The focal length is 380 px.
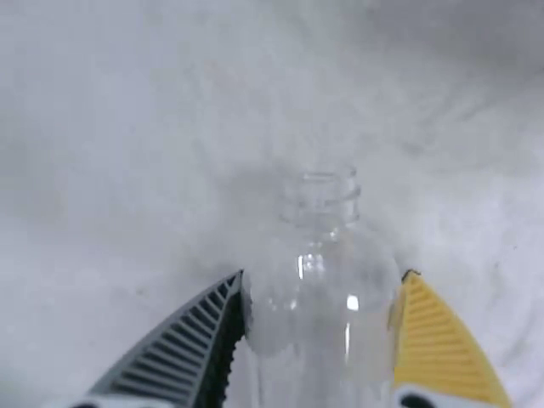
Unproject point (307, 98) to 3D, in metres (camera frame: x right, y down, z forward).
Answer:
(0.009, -0.031, 0.112)

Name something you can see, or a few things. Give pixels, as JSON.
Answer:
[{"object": "clear bottle", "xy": [323, 256]}]

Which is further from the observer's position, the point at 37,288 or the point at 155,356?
the point at 37,288

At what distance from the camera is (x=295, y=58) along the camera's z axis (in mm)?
107

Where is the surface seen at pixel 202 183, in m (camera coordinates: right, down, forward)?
(-0.023, -0.007, 0.121)

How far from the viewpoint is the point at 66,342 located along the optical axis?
0.144m

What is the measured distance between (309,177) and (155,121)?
49 millimetres

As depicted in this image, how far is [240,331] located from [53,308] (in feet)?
0.243

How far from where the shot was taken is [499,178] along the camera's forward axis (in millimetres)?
123

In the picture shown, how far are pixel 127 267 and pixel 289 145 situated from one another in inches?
2.73

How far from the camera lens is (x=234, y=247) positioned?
0.428ft

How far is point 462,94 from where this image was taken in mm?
113

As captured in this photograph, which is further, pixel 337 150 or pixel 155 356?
pixel 337 150

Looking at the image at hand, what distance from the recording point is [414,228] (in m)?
0.129

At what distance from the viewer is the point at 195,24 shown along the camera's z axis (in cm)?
10.4

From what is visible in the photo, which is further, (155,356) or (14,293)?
(14,293)

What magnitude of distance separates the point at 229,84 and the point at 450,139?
69 millimetres

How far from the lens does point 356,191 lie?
0.399 feet
